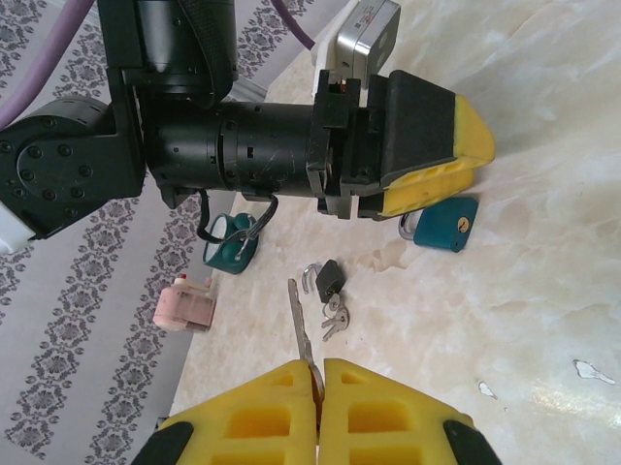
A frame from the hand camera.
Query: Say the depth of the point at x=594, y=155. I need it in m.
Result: 0.197
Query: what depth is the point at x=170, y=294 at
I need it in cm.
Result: 63.1
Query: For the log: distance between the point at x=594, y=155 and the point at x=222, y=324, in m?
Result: 0.527
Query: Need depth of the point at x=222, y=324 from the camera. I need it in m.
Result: 0.601
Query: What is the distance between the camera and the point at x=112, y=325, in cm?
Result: 71.9
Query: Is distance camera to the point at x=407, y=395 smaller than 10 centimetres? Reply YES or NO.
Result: YES
